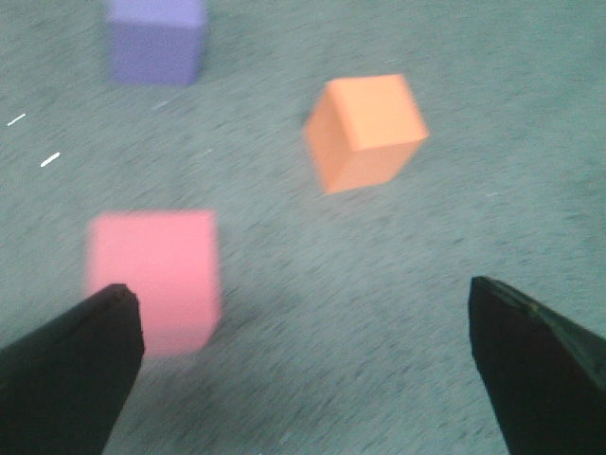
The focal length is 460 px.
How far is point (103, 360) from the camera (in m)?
0.08
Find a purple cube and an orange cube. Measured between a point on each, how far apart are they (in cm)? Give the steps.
Purple cube: pixel (156, 37), depth ≈ 32.3 cm
Orange cube: pixel (365, 128), depth ≈ 32.2 cm
Difference across the image ≈ 15.7 cm
Depth difference = 32.3 − 32.2 = 0.1 cm
Distance = √(difference across the image² + depth difference²) = √(15.7² + 0.1²) = 15.7 cm
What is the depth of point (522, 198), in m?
0.42
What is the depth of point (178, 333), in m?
0.23
